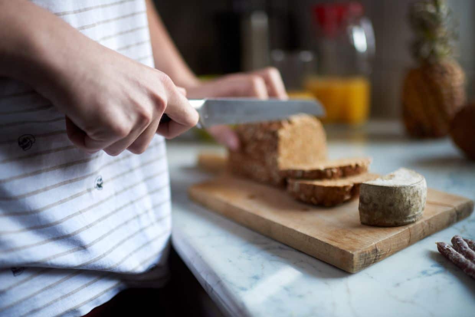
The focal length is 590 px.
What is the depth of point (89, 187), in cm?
60.4
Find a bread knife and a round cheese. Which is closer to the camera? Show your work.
Bread knife: at (248, 110), depth ≈ 74.8 cm
Round cheese: at (393, 199), depth ≈ 60.4 cm
Depths: 60.4 < 74.8
Answer: round cheese
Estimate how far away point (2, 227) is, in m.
0.540
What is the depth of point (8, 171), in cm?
54.6
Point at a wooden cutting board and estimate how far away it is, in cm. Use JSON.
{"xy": [324, 222], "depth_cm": 64.5}
